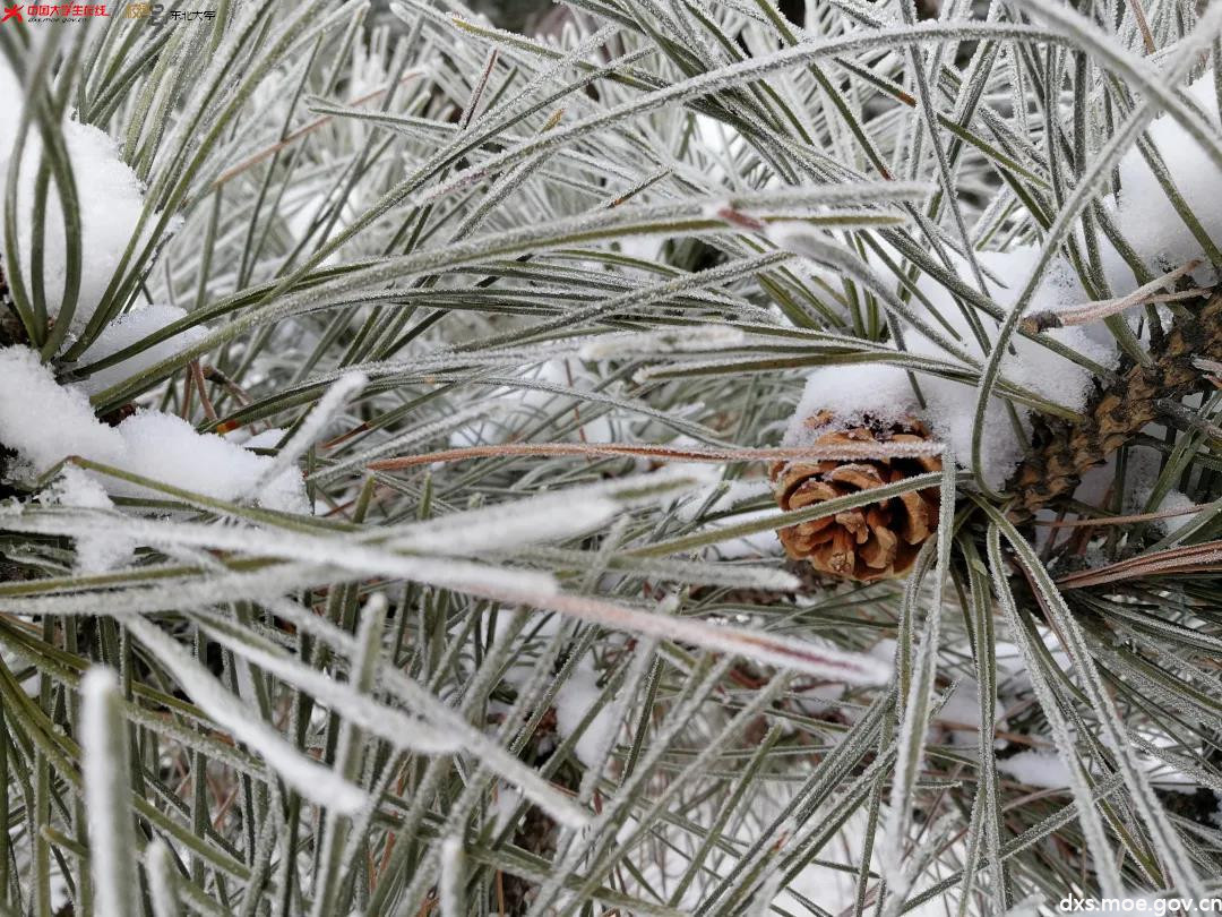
the pine cone at [869, 523] real width - 4 cm.
the pine cone at [869, 523] distance from lens - 30 cm.
